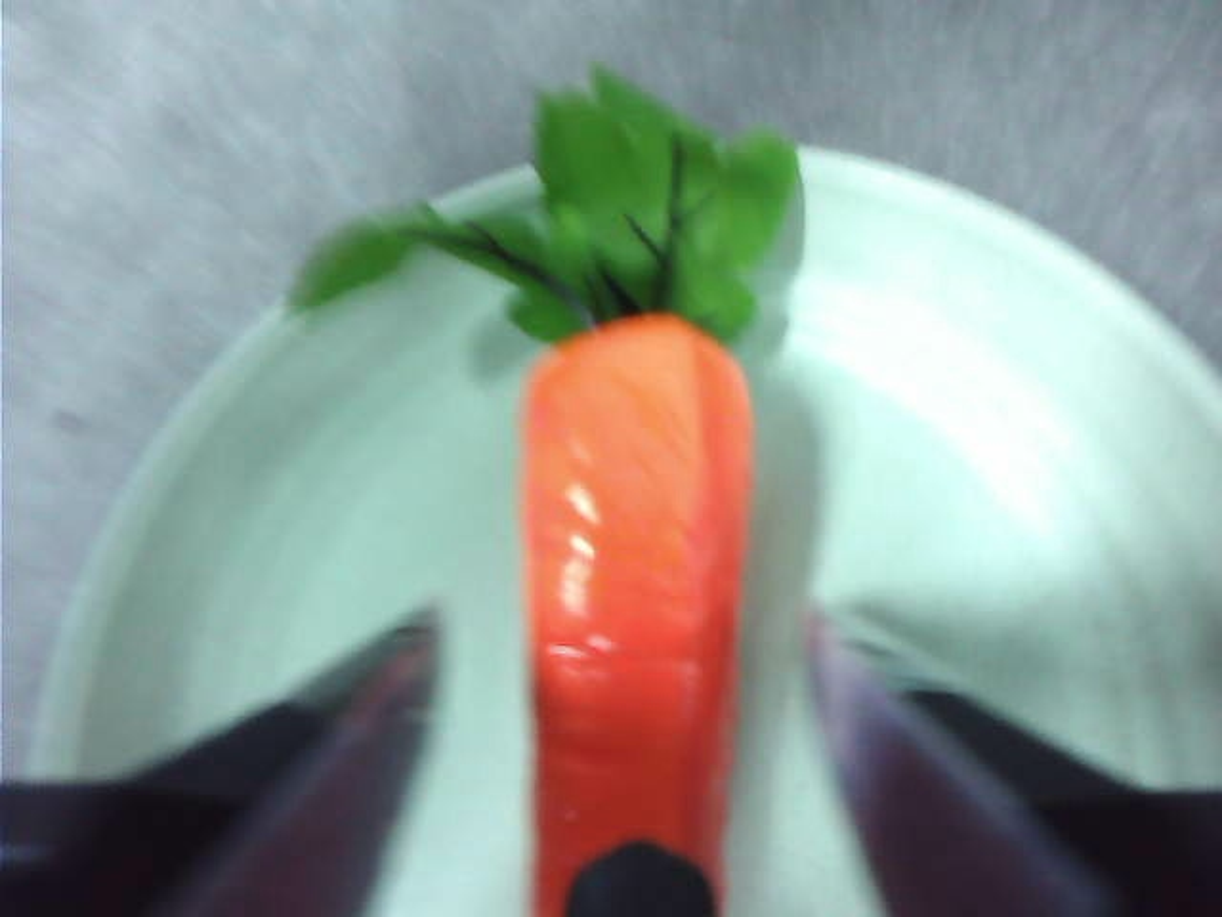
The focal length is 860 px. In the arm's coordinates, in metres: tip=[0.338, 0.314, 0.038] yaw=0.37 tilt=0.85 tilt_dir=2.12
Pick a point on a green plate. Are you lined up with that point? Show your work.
Green plate: at (990, 491)
Where the gripper would land if it went straight down: (625, 622)
Error right in the picture ≈ 0.060 m
Error up in the picture ≈ 0.024 m
Picture right, in the arm's axes = (cos(yaw), sin(yaw)) = (cos(0.37), sin(0.37)) = (0.932, 0.362)
Picture up, in the arm's axes = (-sin(yaw), cos(yaw)) = (-0.362, 0.932)
Move = error right × picture right + error up × picture up = 0.060 × (0.932, 0.362) + 0.024 × (-0.362, 0.932) = (0.047, 0.044) m
Target = tip + move = (0.338, 0.314) + (0.047, 0.044) = (0.385, 0.358) m
Distance to move = √(0.047² + 0.044²) = 0.064 m
Lined up (within 0.02 m)? 0.064 ≥ 0.02, so no
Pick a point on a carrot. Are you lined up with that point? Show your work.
Carrot: at (638, 409)
Where the gripper would land if it went straight down: (625, 622)
Error right in the picture ≈ 0.006 m
Error up in the picture ≈ 0.026 m
Picture right, in the arm's axes = (cos(yaw), sin(yaw)) = (cos(0.37), sin(0.37)) = (0.932, 0.362)
Picture up, in the arm's axes = (-sin(yaw), cos(yaw)) = (-0.362, 0.932)
Move = error right × picture right + error up × picture up = 0.006 × (0.932, 0.362) + 0.026 × (-0.362, 0.932) = (-0.004, 0.026) m
Target = tip + move = (0.338, 0.314) + (-0.004, 0.026) = (0.334, 0.340) m
Distance to move = √((-0.004)² + 0.026²) = 0.026 m
Lined up (within 0.02 m)? 0.026 ≥ 0.02, so no
